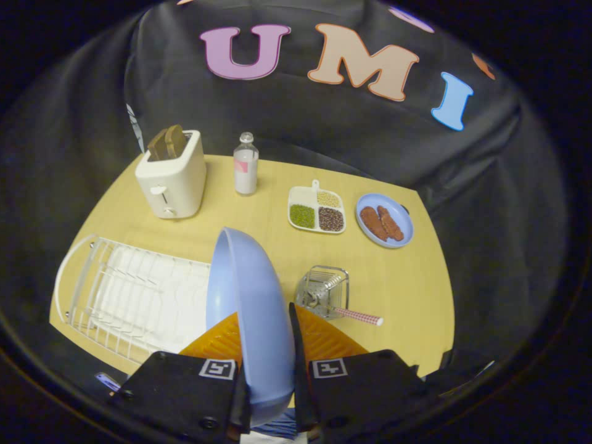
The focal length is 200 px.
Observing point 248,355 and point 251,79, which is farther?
point 251,79

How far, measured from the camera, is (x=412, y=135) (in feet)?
2.134

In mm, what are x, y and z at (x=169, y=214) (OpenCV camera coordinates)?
(-313, -25, 435)

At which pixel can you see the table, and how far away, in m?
(401,290), 0.460 m

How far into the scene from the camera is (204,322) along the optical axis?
0.316 meters

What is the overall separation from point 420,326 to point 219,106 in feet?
3.554

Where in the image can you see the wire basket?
(322, 291)

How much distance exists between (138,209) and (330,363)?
2.067ft

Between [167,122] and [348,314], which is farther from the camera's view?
[167,122]

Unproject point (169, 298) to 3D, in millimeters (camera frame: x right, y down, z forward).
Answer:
(-253, 178, 323)

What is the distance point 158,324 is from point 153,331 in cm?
2.3

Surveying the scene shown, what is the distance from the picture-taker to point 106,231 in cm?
38.6

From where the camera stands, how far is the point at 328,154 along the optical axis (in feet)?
2.720

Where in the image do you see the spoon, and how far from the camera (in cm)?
(358,316), 27.0 cm

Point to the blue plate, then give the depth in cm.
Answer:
(247,308), 8.3 cm

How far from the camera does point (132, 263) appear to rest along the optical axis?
0.344 m

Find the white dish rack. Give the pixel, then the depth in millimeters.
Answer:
(136, 296), 302 millimeters

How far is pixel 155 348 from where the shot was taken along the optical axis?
24.7 cm

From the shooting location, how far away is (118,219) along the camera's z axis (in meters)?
0.422

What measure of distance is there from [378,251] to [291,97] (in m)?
0.666

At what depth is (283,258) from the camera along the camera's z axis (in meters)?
0.460

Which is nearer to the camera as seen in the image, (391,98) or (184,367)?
(184,367)
